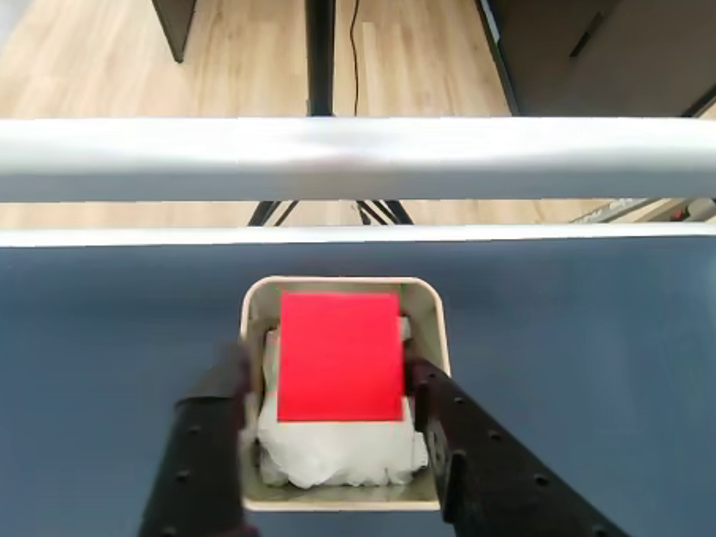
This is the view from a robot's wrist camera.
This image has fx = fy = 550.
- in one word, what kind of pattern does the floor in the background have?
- woodgrain
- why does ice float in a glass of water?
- water expands when it freezes, so ice is less dense than liquid water.
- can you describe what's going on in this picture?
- a black two-fingered gripper is reaching over a dark blue surface, with a bright red block between its fingers. below the block is an open, rounded-corner container with some crumpled white material inside. a silvery bar crosses the view, and beyond it there's a light floor with a black stand and a thin cable.
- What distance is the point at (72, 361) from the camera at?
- 10.3 in
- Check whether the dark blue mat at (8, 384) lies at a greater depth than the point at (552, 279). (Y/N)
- N
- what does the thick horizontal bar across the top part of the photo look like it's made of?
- shiny silvery metal
